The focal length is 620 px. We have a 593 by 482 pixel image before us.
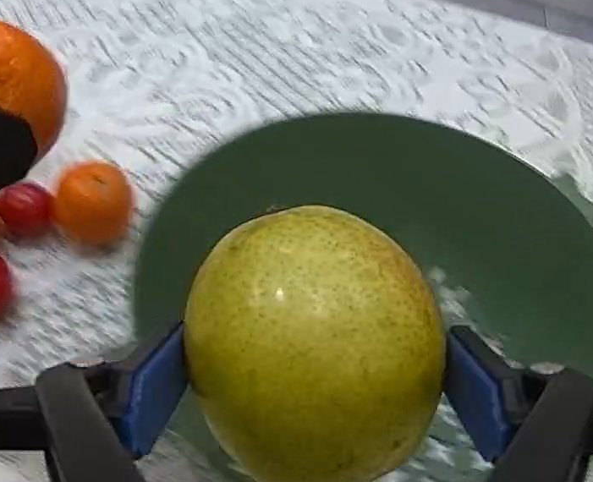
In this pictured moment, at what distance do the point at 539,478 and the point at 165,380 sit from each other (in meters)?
0.074

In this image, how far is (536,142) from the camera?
1.417 feet

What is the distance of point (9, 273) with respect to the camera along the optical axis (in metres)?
0.290

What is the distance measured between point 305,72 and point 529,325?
0.262 metres

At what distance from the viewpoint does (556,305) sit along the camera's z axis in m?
0.268

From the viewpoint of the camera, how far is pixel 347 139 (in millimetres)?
301

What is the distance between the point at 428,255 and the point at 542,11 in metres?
1.435

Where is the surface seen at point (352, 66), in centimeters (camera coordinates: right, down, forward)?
(4.2, -13.3, 47.0)

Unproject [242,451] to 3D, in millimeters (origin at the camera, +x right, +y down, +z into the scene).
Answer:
(-12, 45, 129)

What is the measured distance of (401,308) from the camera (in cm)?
12.6

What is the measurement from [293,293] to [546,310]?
0.627ft

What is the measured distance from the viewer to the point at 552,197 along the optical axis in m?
0.273

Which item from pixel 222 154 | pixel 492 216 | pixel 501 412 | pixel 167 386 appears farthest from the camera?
pixel 492 216

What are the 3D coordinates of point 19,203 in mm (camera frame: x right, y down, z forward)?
(-147, -18, 314)

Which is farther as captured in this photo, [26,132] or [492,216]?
[492,216]

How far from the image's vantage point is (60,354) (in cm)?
28.6

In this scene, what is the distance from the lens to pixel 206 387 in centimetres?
12.8

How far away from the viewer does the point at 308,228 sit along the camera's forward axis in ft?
0.438

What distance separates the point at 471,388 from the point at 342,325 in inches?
1.09

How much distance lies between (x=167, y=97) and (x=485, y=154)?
0.229 meters

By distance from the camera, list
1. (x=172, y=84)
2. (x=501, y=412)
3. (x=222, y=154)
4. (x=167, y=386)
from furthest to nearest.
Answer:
1. (x=172, y=84)
2. (x=222, y=154)
3. (x=167, y=386)
4. (x=501, y=412)

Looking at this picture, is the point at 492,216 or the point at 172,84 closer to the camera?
the point at 492,216

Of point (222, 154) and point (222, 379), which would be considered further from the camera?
point (222, 154)
